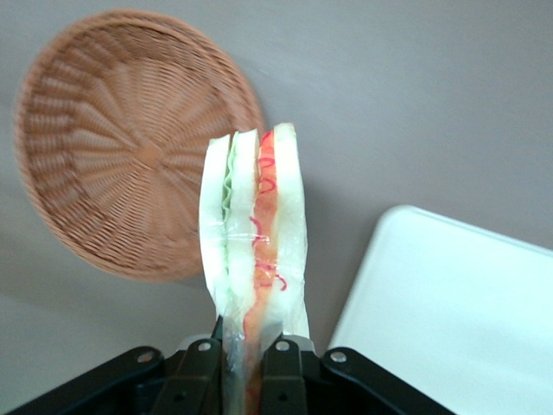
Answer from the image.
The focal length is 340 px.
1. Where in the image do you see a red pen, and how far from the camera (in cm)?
I don't see the red pen anywhere in the frame.
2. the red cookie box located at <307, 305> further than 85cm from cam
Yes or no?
I can't spot any red cookie box.
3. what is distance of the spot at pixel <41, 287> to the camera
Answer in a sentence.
The distance from the camera to the spot at pixel <41, 287> is 48.3cm.
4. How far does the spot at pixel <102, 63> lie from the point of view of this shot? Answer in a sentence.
From where the picture was taken, the spot at pixel <102, 63> is about 37.9cm away.
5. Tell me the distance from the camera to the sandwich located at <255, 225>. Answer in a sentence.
The camera is separated from the sandwich located at <255, 225> by 13.9cm.
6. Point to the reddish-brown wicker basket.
<130, 146>
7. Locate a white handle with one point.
I can't tell, because I don't see any white handle.
